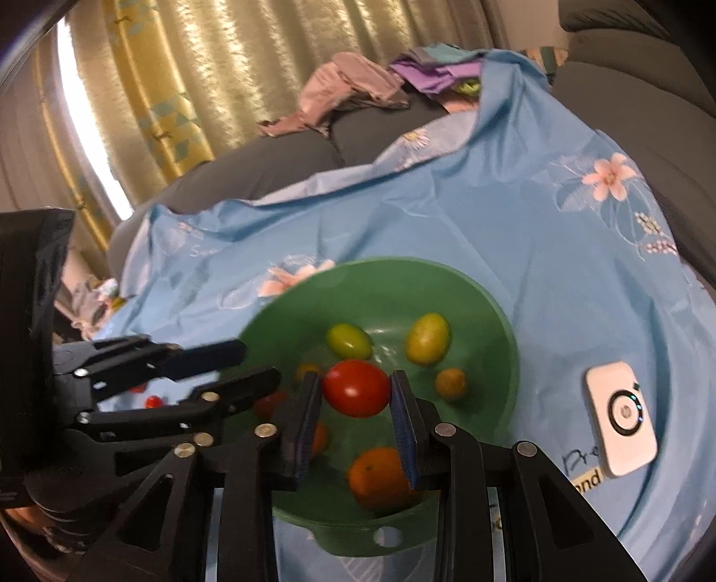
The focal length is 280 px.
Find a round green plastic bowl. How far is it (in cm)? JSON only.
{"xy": [379, 296], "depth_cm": 24.7}
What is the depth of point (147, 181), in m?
0.82
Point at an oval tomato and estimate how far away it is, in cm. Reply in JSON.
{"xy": [356, 388], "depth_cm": 10.5}
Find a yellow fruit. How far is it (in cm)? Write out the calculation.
Position in the image: (428, 336)
Endpoints: (416, 363), (440, 315)
Span in the image = √((440 − 416)² + (363 − 315)²) = 54 px
Physical span ≈ 4.4 cm
Depth = focal length × physical span / span in the image = 280 × 4.4 / 54 = 22.8 cm
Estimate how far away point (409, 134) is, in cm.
47.2
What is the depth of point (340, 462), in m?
0.19
